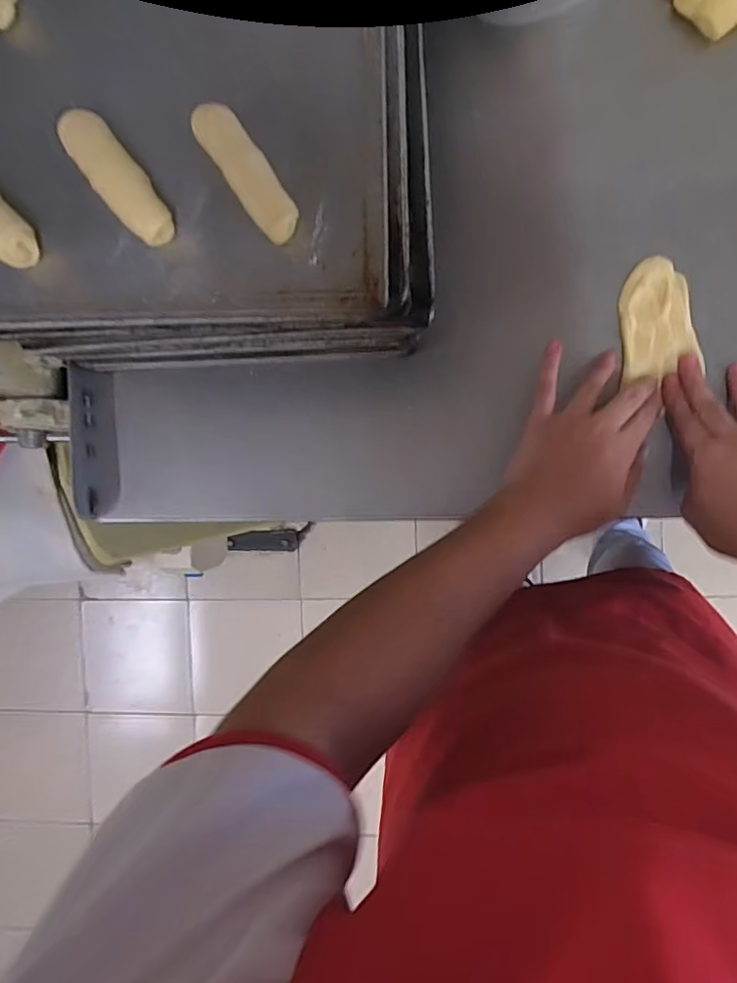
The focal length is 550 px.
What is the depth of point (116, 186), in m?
0.335
